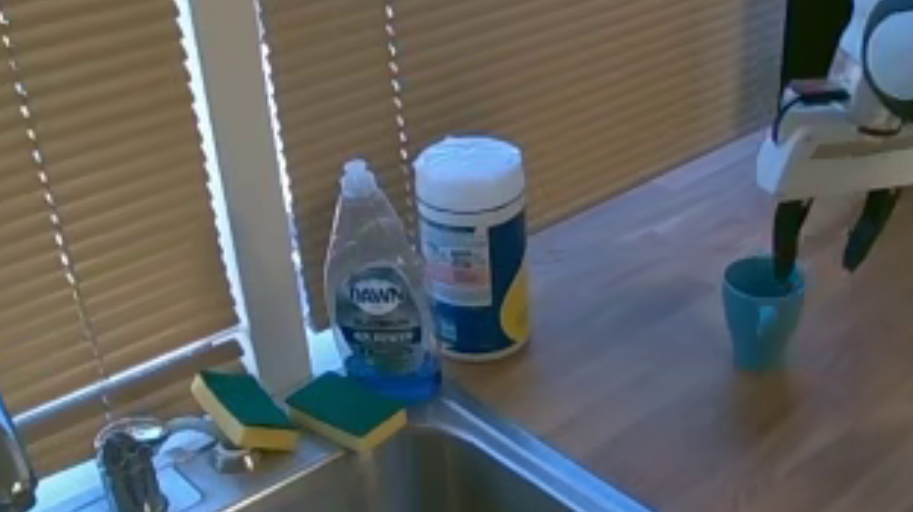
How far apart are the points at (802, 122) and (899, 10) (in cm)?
15.8
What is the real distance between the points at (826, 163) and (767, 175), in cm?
5.3
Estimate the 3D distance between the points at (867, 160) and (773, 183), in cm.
9.8
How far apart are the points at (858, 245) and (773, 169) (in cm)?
17.1
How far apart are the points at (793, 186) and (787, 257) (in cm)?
8.7
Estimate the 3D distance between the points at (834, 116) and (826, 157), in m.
0.036
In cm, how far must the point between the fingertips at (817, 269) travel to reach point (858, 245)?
4.6
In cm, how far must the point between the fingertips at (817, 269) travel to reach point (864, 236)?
5.3
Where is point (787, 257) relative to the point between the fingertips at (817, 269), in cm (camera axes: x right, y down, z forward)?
-3.6, -1.0, -4.6
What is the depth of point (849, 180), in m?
1.046
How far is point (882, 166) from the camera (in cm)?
105.6
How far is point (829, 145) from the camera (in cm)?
101.1
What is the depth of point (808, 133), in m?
0.987
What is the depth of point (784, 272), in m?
1.090
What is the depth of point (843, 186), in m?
1.046
